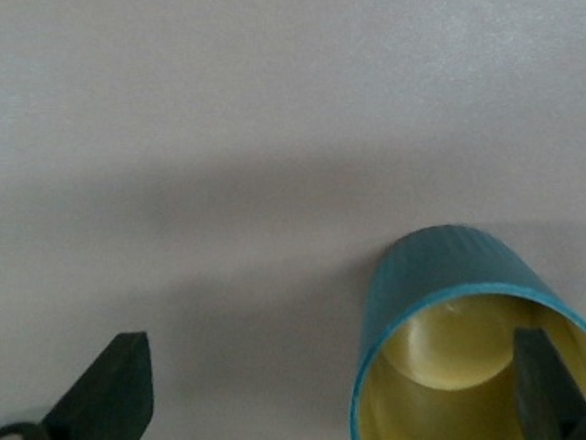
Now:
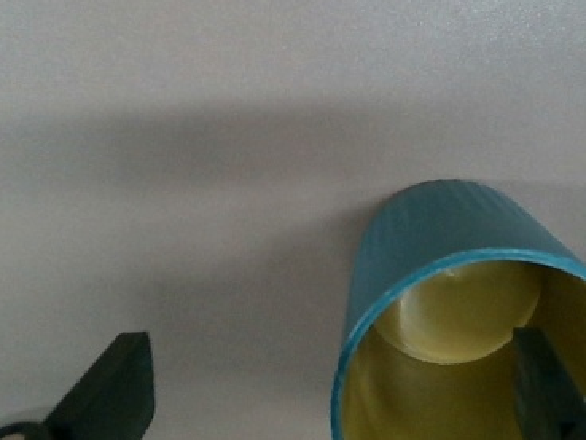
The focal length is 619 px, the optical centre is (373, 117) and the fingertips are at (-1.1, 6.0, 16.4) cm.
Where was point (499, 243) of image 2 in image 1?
[490, 278]
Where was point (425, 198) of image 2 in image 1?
[424, 241]
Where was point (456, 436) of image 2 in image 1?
out of view
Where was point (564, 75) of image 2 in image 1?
[534, 127]
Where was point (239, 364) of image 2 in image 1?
[264, 397]
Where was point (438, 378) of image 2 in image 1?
[445, 402]
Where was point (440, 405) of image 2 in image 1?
[447, 424]
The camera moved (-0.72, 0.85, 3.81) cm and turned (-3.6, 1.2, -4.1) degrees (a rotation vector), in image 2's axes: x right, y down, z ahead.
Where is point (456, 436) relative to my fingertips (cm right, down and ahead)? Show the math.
In image 1: out of view, so can't triangulate
Depth by eye ≈ 19.8 cm
Right of the camera = (x − centre x) × depth / focal length = (456 − 373) × 19.8 / 619 = 2.7 cm
Down from the camera = (y − centre y) × depth / focal length = (436 − 117) × 19.8 / 619 = 10.2 cm
Offset = (right, down, depth) − fingertips = (2.7, 10.2, 19.8) − (-1.1, 6.0, 16.4) = (3.8, 4.2, 3.4) cm
Would closing now pinch that exact spot? no
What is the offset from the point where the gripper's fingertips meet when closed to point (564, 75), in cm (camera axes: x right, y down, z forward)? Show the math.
In image 1: (534, 127)
Lens distortion: small
With the camera's turn undone = (534, 127) rotated by (3.6, -1.2, 4.1) degrees = (521, 99)
Shift in x = 521 − 564 = -43 px
Pixels from centre = 521 − 373 = 148 px
Depth = (focal length × move right − pixels from centre × move ahead) / shift = (619 × (-0.72) − 148 × 3.81) / (-43) = (-445.68 − 563.88) / (-43) = -1009.56 / (-43) = 23.5 cm
Right of the camera = (x − centre x) × depth / focal length = (564 − 373) × 23.5 / 619 = 7.3 cm
Down from the camera = (y − centre y) × depth / focal length = (75 − 117) × 23.5 / 619 = -1.6 cm
Offset = (right, down, depth) − fingertips = (7.3, -1.6, 23.5) − (-1.1, 6.0, 16.4) = (8.4, -7.6, 7.1) cm
Would closing now pinch that exact spot? no
